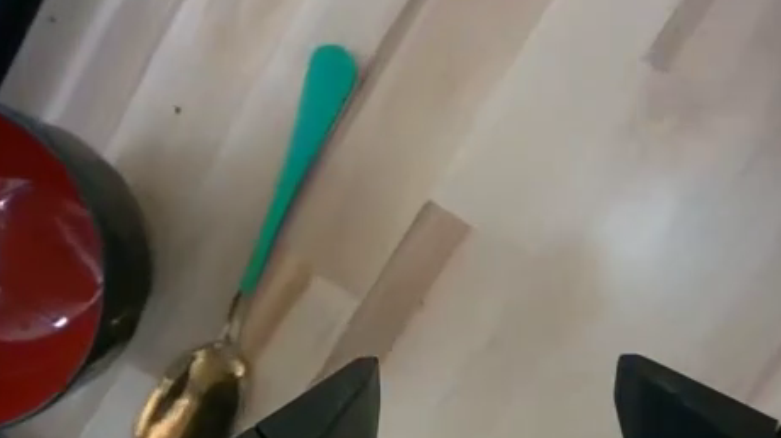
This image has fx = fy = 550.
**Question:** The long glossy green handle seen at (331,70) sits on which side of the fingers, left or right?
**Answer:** left

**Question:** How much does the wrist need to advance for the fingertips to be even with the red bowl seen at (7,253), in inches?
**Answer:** roughly 4.1in

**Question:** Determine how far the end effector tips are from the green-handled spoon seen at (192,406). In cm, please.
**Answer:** roughly 17.0cm

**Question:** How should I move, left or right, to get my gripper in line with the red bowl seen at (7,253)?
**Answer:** left

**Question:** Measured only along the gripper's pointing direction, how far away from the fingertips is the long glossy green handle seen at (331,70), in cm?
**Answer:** roughly 14.7cm

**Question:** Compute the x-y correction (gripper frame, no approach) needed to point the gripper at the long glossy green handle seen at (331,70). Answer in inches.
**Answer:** 2.4in to the left, 2.4in up

